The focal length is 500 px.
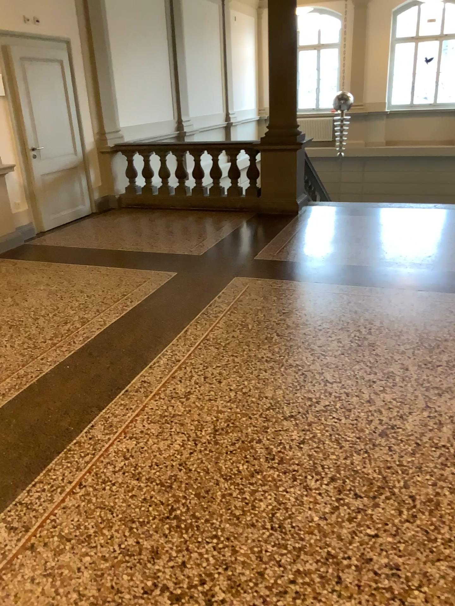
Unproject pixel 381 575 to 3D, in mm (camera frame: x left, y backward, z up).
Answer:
(-506, -1643, -912)

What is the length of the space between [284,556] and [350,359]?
4.75ft

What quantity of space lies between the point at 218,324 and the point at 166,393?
2.85 feet

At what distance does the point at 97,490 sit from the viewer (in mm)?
2053

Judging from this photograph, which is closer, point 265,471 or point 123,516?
point 123,516

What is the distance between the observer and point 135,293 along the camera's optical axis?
4098 millimetres

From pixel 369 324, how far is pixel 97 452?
1977mm

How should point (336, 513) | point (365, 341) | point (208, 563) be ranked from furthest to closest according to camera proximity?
1. point (365, 341)
2. point (336, 513)
3. point (208, 563)

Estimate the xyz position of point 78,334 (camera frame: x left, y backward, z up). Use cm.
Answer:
(101, -344, -26)

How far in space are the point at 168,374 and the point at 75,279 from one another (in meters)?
2.00

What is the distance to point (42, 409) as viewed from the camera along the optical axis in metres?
2.62

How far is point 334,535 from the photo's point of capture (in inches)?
70.8

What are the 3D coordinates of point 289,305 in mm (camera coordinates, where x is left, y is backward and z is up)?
(-465, -3732, -67)

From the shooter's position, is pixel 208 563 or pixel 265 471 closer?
pixel 208 563

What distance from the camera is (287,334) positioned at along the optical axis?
3309 millimetres

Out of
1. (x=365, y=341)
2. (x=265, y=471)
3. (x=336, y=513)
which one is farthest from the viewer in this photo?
(x=365, y=341)

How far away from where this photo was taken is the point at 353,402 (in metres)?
2.56

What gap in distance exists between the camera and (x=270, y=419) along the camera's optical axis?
2.45m

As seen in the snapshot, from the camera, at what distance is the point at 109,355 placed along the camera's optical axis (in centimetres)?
313

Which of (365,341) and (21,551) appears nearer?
(21,551)

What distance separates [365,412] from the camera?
248 centimetres

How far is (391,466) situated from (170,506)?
0.93 meters

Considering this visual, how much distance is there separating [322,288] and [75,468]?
2.45m
